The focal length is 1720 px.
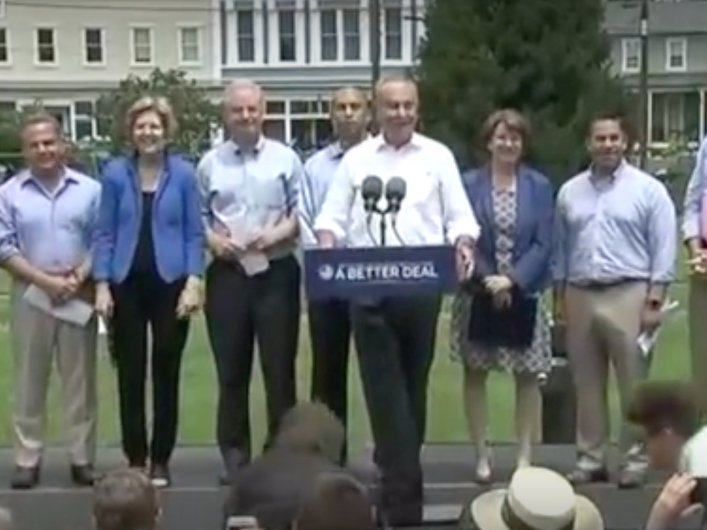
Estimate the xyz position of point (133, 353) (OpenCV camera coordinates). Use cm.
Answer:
(-86, 35, 678)

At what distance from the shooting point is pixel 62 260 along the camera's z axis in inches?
270

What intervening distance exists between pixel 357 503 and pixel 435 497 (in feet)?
11.2

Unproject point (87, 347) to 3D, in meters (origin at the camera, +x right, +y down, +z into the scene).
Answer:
(-1.07, 0.33, 6.93)

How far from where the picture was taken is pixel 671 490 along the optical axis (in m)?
3.49

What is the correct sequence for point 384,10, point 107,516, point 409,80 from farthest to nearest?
1. point 384,10
2. point 409,80
3. point 107,516

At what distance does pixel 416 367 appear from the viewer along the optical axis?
622 cm

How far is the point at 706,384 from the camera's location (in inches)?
263

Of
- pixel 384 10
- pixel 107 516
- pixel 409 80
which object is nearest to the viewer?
pixel 107 516

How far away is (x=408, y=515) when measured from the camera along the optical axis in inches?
242

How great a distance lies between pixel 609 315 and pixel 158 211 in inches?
70.4

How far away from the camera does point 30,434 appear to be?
7.04m

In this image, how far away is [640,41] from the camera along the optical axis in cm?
3970

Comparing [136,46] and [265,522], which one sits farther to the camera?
[136,46]

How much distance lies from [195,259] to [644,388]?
8.95 ft

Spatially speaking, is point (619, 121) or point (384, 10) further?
point (384, 10)

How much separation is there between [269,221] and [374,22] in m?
26.1

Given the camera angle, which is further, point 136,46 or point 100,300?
point 136,46

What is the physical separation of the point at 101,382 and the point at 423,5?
2275 centimetres

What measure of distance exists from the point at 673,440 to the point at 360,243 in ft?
7.76

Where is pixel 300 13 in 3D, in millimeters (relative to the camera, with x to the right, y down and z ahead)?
(-1386, -6610, 45263)

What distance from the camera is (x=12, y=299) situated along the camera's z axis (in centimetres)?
704

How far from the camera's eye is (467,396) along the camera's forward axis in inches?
269
